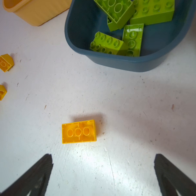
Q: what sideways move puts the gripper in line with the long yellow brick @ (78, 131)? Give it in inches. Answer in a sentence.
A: The arm's lateral step to align the jaws with the long yellow brick @ (78, 131) is 1.4 inches to the left.
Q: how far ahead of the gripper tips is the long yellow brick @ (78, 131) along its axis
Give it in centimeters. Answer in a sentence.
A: In the gripper's forward direction, the gap from the tips to the long yellow brick @ (78, 131) measures 8.0 centimeters.
